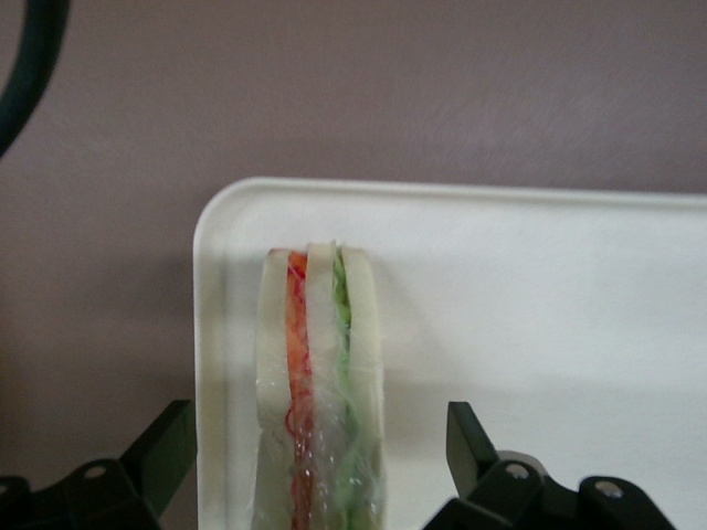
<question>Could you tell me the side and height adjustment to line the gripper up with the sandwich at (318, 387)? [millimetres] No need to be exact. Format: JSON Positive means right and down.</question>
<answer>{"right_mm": -2, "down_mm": -9}</answer>
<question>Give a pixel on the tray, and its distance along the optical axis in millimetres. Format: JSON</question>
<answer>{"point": [530, 310], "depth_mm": 199}</answer>
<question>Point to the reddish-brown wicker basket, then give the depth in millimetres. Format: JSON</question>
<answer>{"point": null, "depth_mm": null}</answer>
